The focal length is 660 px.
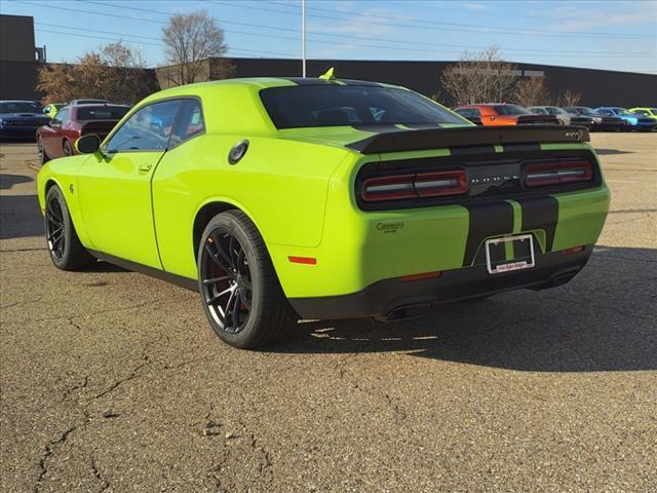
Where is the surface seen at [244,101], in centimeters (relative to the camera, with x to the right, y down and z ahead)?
(-49, -85, 385)

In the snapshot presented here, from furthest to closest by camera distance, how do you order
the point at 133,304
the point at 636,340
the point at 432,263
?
the point at 133,304
the point at 636,340
the point at 432,263

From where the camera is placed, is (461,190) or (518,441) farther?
(461,190)

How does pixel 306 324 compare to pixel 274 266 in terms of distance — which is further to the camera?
pixel 306 324

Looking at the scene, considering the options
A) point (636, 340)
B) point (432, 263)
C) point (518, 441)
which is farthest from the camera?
point (636, 340)

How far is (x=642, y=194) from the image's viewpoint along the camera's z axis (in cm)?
986

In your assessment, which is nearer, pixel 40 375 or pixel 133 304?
pixel 40 375

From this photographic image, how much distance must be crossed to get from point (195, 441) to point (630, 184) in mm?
10449

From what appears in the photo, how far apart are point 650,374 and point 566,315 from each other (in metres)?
0.96

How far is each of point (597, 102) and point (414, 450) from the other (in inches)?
2996

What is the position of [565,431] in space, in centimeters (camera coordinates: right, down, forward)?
(96, 75, 267)

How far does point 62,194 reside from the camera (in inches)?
217

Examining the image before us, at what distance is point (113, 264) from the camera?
18.1 ft

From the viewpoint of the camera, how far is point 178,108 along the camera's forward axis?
435cm

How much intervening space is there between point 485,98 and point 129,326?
55625mm

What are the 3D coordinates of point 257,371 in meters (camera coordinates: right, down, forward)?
(-0.37, 0.64, 3.39)

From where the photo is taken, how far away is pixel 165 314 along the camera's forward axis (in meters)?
4.39

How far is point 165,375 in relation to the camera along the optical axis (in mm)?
3379

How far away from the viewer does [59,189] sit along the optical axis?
5.58 m

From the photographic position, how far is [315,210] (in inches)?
120

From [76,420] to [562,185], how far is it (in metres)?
2.73

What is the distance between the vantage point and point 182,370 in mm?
3439

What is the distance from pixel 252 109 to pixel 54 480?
2.19 metres
